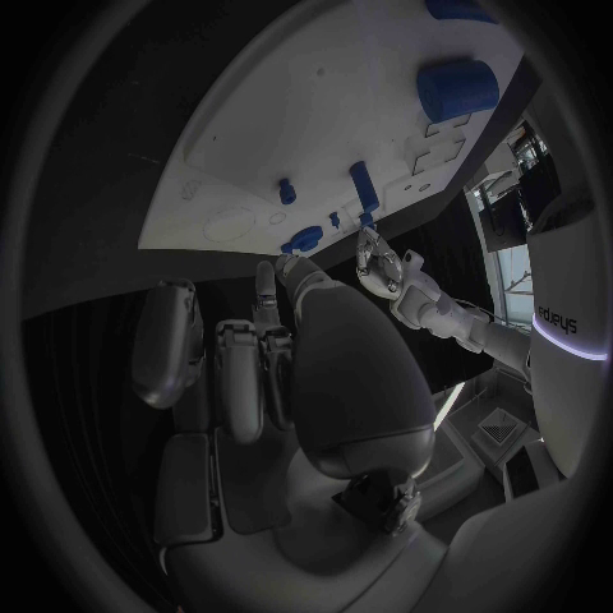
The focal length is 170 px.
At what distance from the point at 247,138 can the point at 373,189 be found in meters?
0.11

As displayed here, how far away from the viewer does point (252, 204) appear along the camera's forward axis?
0.16 metres

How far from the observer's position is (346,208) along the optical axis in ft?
0.80

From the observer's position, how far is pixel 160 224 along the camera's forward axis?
0.11 metres

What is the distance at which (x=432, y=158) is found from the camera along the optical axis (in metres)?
0.14

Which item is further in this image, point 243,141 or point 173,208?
point 173,208

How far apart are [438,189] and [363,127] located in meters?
0.32

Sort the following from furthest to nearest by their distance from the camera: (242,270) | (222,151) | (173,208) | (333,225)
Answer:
1. (242,270)
2. (333,225)
3. (173,208)
4. (222,151)

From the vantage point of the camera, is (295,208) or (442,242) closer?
(295,208)

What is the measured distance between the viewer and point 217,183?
0.11 metres

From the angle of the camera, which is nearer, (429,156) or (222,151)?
(222,151)

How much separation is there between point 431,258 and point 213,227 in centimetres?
142.3

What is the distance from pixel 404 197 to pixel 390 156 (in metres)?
0.14

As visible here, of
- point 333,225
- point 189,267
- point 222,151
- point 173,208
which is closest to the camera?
point 222,151

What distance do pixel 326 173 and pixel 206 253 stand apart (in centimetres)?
17.0

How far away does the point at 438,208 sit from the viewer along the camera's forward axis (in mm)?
444

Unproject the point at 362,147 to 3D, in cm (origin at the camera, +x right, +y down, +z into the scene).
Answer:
(4.9, -10.4, 11.4)

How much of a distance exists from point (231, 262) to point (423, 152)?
292mm

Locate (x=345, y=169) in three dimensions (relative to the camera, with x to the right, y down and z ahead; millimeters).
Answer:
(40, -100, 135)

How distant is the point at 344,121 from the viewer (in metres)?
0.09

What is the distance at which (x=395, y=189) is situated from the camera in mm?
219

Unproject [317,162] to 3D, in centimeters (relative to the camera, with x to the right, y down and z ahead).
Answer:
(1.2, -9.0, 11.8)

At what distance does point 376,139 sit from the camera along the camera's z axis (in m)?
0.11
